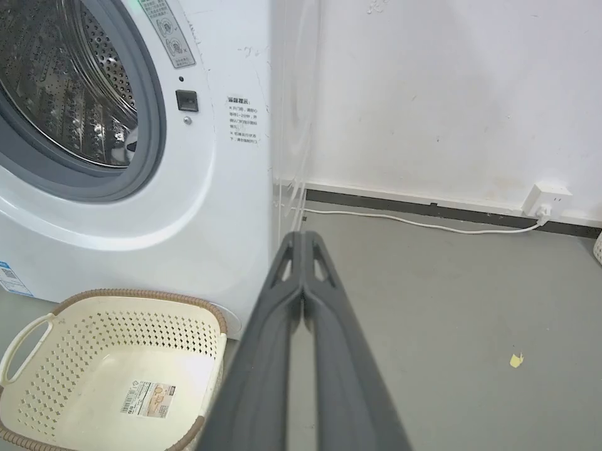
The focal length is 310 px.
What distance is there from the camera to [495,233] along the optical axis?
0.93 m

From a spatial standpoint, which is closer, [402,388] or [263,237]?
[263,237]

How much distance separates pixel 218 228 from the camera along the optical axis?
0.41m

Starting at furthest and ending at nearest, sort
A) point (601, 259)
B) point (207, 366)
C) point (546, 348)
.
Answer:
1. point (601, 259)
2. point (546, 348)
3. point (207, 366)

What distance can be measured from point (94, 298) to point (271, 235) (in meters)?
0.35

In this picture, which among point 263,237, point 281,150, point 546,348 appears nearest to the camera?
point 281,150

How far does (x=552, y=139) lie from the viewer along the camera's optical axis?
0.78 meters

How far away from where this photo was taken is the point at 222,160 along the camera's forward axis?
13.58 inches

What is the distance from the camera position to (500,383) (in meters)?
0.59

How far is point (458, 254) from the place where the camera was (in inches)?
33.53

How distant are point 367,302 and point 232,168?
0.50m

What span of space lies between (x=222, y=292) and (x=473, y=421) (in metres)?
0.50

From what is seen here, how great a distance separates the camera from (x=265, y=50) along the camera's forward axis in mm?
269

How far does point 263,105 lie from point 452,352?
618mm

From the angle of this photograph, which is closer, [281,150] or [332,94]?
[281,150]

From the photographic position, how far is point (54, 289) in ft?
1.94

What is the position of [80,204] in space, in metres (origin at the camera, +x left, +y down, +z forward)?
(0.338, -0.033, 0.456)

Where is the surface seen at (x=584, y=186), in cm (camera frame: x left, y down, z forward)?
(-79.5, -11.0, 84.6)

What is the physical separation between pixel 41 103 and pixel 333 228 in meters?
0.71

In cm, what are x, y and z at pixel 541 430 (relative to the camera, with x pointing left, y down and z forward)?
(-42.5, 36.4, 53.0)

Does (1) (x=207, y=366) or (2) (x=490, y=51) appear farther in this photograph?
(2) (x=490, y=51)

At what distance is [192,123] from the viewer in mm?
343

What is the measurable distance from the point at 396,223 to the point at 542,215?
1.339ft
